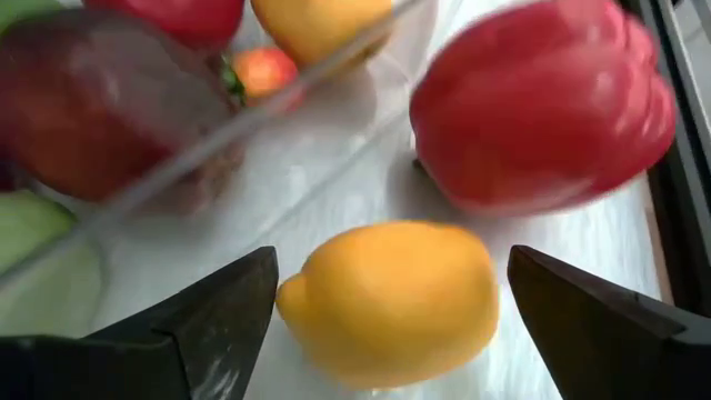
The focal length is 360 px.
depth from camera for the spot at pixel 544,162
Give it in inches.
It's about 4.4in away.
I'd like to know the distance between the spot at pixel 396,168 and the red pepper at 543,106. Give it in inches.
I get 3.2in.
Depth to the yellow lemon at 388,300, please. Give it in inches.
3.6in, roughly.
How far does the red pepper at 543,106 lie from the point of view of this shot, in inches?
Looks like 4.3in.
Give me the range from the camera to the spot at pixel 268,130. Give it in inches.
Depth: 7.2in.
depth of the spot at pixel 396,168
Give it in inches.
I'd say 7.1in.
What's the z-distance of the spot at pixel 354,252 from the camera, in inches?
3.9in, roughly.
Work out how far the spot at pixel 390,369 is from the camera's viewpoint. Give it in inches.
Close to 3.8in.
